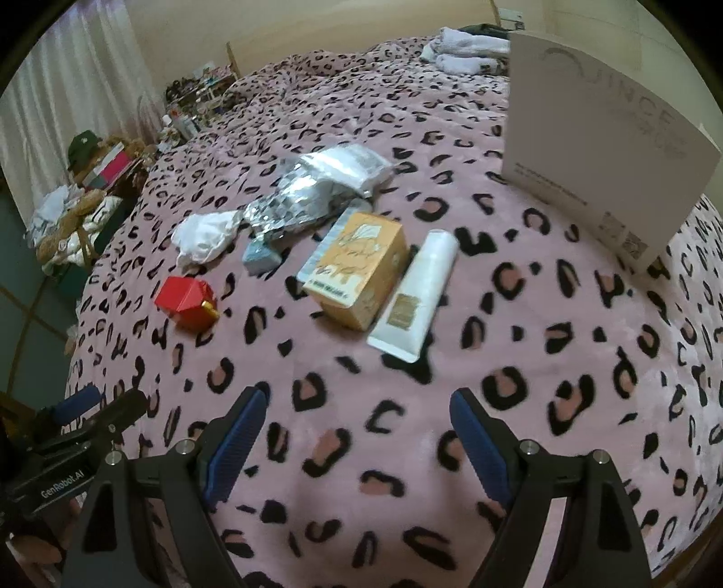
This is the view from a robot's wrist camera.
Which is nearer to us in this shot, the point at column 194, row 171 or the point at column 340, row 349? Tell me briefly.
=> The point at column 340, row 349 is closer.
Tell me the distance between the camera and the point at column 192, row 216. [metres] Tell me briefly.
=> Looks like 0.349 meters.
Find the distance between the point at column 128, row 335 and the camera. [metres] Tell me briefly.
=> Approximately 0.297 meters.
